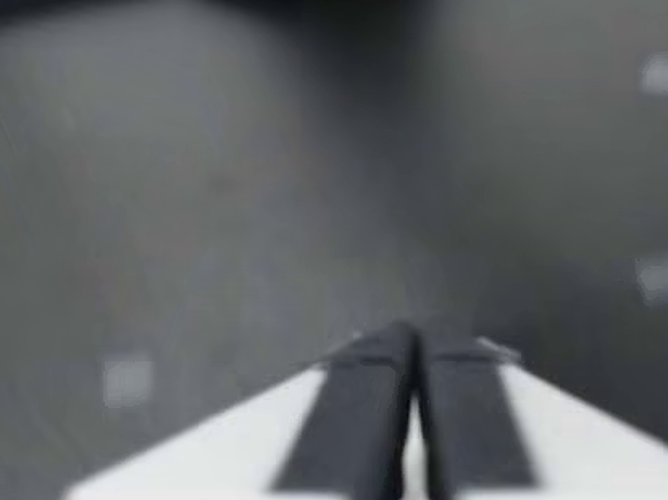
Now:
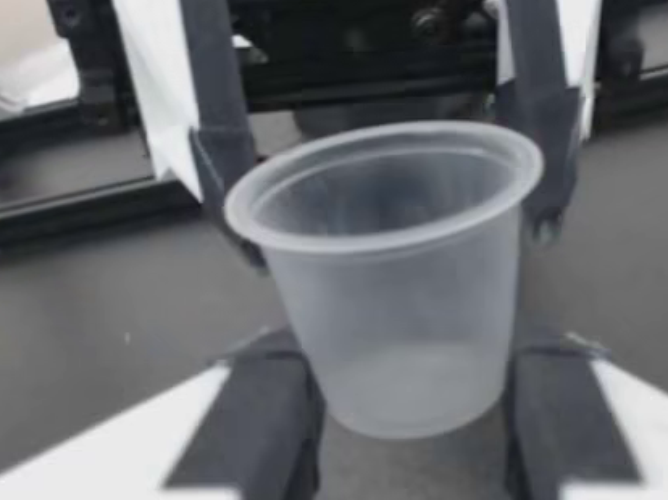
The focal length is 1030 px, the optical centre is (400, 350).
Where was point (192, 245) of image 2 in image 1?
[119, 17]
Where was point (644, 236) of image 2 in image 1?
[561, 10]
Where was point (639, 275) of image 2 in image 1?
[555, 49]
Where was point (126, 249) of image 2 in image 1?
[51, 20]
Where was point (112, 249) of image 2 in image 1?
[36, 20]
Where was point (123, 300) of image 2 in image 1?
[55, 75]
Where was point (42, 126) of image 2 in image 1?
out of view
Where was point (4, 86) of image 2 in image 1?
out of view
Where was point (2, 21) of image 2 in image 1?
out of view
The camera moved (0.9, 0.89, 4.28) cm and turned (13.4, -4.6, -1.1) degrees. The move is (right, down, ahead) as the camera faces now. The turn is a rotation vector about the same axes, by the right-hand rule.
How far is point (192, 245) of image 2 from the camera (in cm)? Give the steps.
Match in image 1: (119, 17)
Lens distortion: small
Without the rotation = (119, 17) rotated by (-13.4, 4.6, 1.1) degrees = (221, 268)
Shift in x = 221 - 192 = 29 px
Pixels from centre = 221 - 400 = -179 px
Depth = (focal length * move right - pixels from centre * move ahead) / shift = (1030 * 0.9 - (-179) * 4.28) / 29 = (927 - (-766.12)) / 29 = 1693.12 / 29 = 58.4 cm
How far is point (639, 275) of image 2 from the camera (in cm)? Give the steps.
Match in image 1: (555, 49)
Lens distortion: small
Without the rotation = (555, 49) rotated by (-13.4, 4.6, 1.1) degrees = (637, 299)
Shift in y = 299 - 275 = 24 px
Pixels from centre = 299 - 350 = -51 px
Depth = (focal length * move down - pixels from centre * move ahead) / shift = (1030 * 0.89 - (-51) * 4.28) / 24 = (916.7 - (-218.28)) / 24 = 1134.98 / 24 = 47.3 cm
